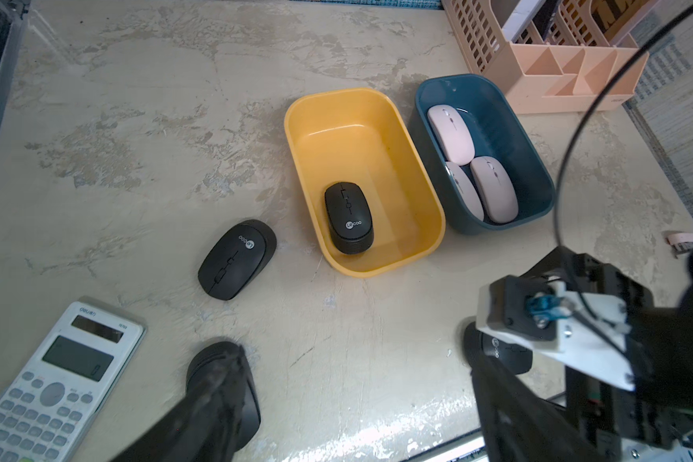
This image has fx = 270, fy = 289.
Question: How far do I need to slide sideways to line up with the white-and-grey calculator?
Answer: Maybe 27.6 centimetres to the left.

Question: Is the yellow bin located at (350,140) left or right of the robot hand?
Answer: It's left for the yellow bin.

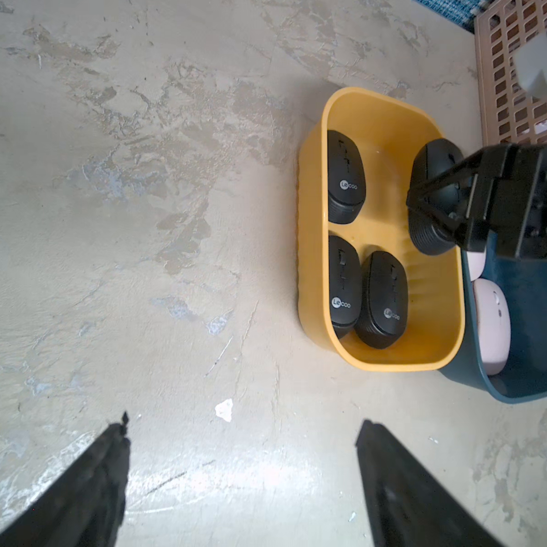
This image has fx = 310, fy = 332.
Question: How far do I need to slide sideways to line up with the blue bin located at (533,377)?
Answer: Maybe 32.2 centimetres to the right.

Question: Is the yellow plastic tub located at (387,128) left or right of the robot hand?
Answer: It's right for the yellow plastic tub.

